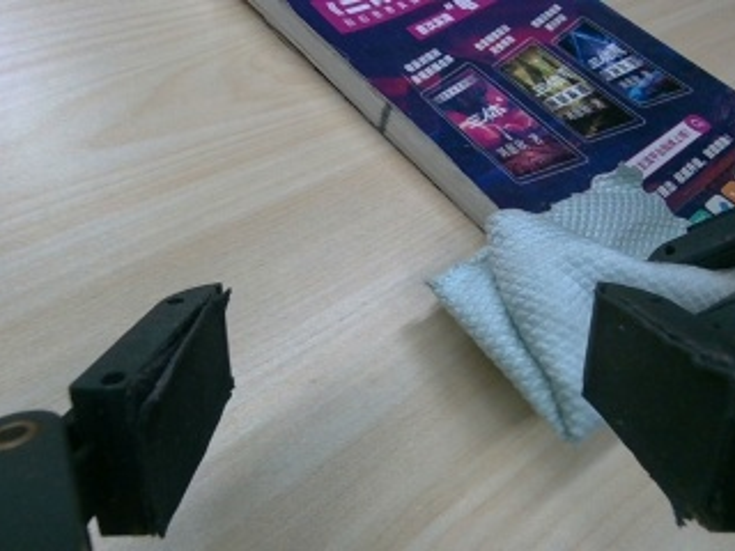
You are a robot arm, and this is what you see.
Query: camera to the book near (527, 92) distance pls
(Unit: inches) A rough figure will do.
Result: 9
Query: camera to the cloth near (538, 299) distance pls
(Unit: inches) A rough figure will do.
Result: 5
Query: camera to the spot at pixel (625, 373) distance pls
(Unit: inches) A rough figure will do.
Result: 3
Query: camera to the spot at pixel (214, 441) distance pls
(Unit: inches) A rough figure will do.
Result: 5
